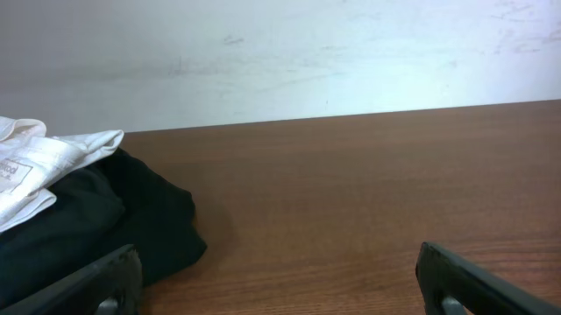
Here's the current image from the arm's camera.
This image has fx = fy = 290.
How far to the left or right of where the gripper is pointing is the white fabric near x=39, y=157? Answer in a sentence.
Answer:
Taken left-right from the claw, the white fabric is located 211 mm left.
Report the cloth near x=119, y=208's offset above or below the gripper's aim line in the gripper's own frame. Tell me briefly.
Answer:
Move the gripper 88 mm down.
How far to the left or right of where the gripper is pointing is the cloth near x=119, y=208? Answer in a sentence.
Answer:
Taken left-right from the claw, the cloth near x=119, y=208 is located 152 mm left.
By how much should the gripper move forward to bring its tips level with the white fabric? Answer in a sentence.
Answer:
In the gripper's forward direction, the gap from the tips to the white fabric measures 150 mm.
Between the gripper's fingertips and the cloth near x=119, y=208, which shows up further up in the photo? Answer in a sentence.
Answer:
The cloth near x=119, y=208 is further up in the photo.
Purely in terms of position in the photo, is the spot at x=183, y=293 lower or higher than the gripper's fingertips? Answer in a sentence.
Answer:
In the photo, the spot at x=183, y=293 appears lower than the gripper's fingertips.
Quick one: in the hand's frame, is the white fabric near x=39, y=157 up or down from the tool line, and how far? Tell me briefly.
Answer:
The gripper should go 36 mm down.
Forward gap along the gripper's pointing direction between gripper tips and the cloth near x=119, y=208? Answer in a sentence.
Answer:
The fingertips would draw even with the cloth near x=119, y=208 after a forward move of 147 mm.
